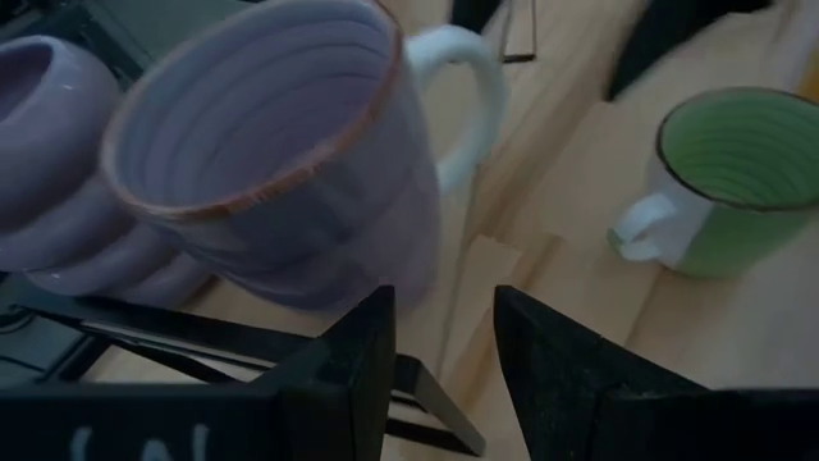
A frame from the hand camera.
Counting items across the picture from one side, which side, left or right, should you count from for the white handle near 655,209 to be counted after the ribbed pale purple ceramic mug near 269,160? Left
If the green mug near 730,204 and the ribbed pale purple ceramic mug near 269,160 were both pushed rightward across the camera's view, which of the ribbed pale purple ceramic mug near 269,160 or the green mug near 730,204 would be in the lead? The green mug
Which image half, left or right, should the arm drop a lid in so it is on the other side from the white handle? Left
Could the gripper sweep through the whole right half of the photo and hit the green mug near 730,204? Yes
